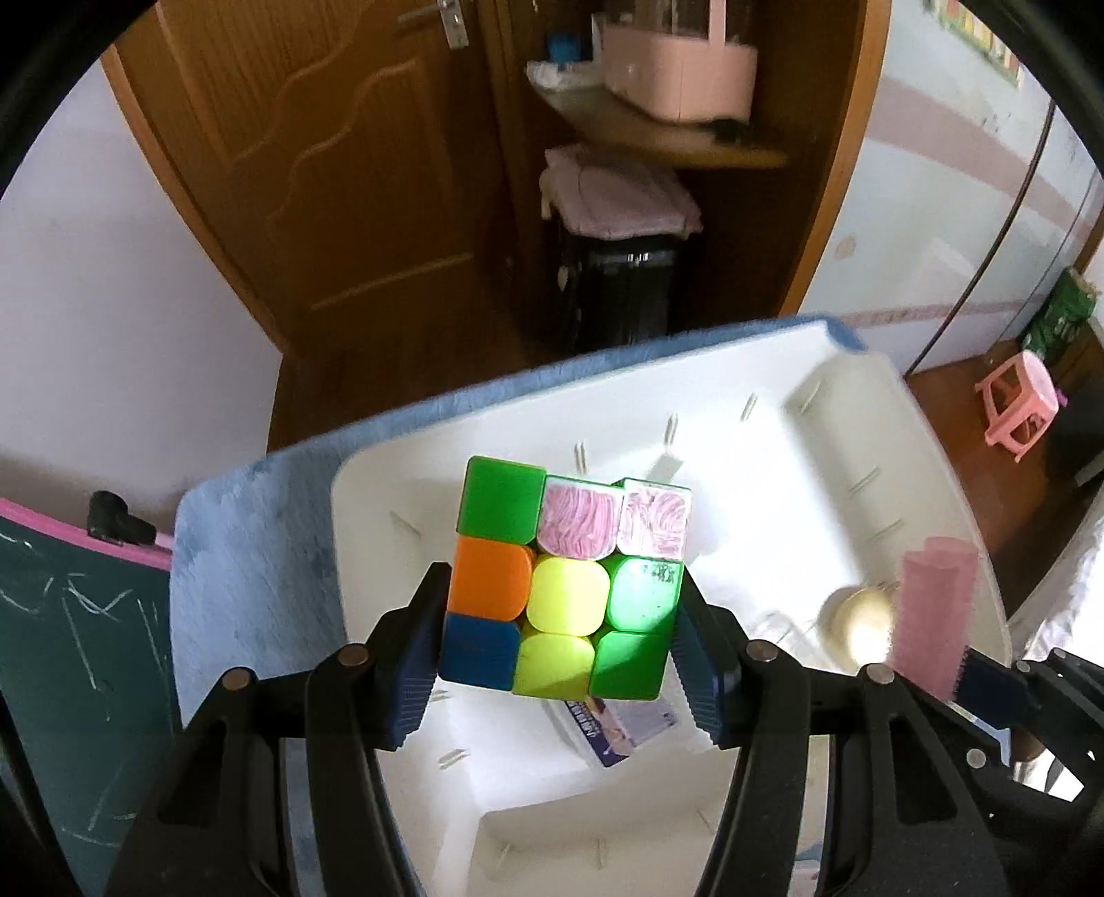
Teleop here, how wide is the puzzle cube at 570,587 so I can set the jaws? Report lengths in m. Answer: 0.018 m
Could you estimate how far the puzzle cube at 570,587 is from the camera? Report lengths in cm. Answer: 9.2 cm
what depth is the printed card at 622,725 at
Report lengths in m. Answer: 0.172 m
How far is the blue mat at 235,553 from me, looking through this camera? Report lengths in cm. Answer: 26.1 cm
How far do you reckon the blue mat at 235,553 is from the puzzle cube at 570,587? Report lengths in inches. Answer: 12.2 in
